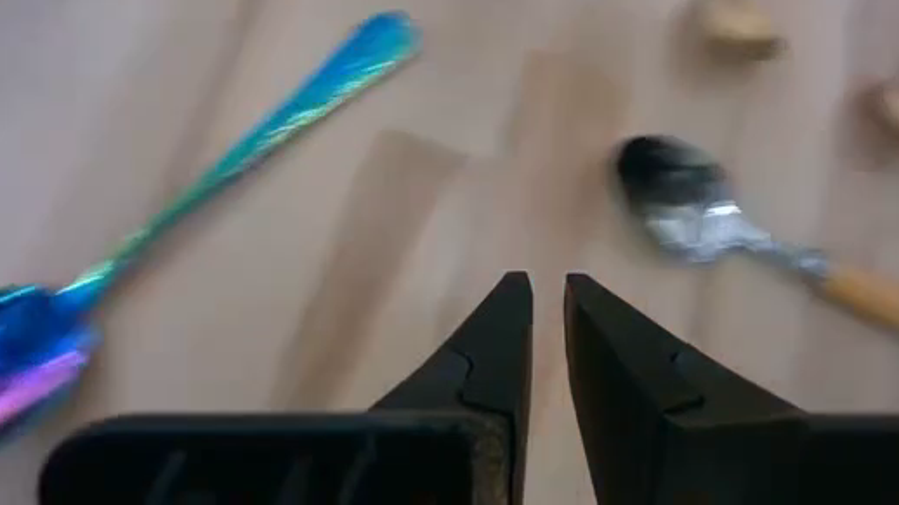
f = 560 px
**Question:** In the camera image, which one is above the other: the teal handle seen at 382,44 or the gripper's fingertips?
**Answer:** The teal handle seen at 382,44.

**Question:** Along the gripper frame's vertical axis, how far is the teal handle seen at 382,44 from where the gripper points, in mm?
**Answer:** Up 38 millimeters.

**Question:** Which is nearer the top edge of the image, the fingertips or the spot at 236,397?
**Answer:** The fingertips.

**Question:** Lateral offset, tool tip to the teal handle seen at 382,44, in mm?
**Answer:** Left 53 millimeters.

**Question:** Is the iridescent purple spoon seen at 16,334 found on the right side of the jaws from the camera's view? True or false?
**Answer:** False.

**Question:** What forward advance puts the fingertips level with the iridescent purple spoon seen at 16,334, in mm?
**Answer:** 38 millimeters.

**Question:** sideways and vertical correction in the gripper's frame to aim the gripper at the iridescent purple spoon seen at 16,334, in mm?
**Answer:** Left 147 millimeters, then down 35 millimeters.

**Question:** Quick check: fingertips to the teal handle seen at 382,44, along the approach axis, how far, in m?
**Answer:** 0.116 meters.

